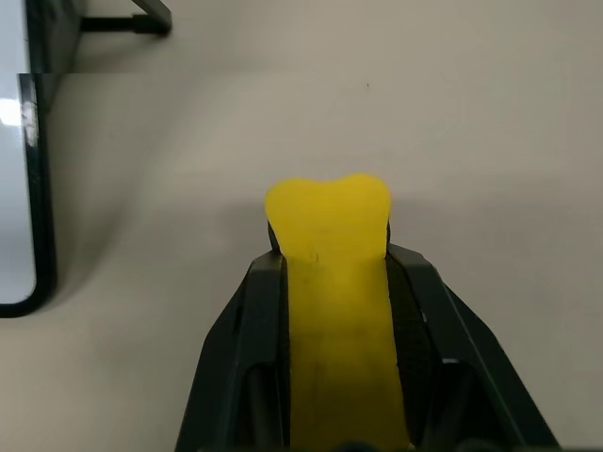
measured depth of the yellow eraser at 330,226: 97mm
measured depth of pixel 280,293: 78mm
measured depth of pixel 397,409: 76mm
measured depth of pixel 416,406: 70mm
measured depth of pixel 30,92: 108mm
measured depth of pixel 367,321: 85mm
pixel 334,205 observed depth: 99mm
sensor-to-pixel 260,307 distance: 72mm
